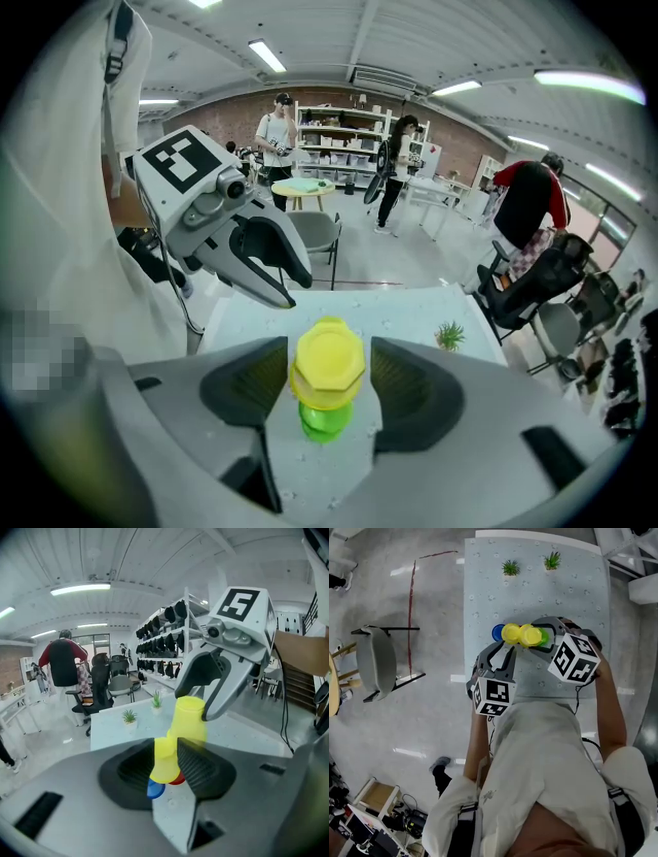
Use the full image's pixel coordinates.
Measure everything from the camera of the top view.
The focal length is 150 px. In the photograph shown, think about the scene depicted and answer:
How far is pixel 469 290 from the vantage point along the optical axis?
1381 mm

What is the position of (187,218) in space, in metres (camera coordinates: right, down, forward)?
(-0.118, -0.036, 0.100)

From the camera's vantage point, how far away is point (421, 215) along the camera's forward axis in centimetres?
293.5

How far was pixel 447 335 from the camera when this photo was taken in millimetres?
262

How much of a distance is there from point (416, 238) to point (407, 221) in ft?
1.773

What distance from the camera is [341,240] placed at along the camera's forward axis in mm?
2017

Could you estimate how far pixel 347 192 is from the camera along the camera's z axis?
3.490 meters

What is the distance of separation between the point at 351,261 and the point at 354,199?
205.9 cm

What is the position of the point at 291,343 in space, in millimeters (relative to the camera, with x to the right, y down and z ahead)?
(-81, 179, 306)

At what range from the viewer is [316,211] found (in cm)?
76.8

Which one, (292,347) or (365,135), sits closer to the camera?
(292,347)

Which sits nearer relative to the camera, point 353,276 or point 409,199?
point 353,276

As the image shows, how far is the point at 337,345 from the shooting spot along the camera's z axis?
0.352ft

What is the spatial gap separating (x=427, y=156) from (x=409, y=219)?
2.050 meters

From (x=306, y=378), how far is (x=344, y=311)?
11.33 inches

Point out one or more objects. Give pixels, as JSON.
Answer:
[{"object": "green cup", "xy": [322, 421]}]

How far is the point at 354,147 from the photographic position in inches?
120.81

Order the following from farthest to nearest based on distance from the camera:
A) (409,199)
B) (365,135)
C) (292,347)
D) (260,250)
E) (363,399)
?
(365,135) > (409,199) > (292,347) > (363,399) > (260,250)
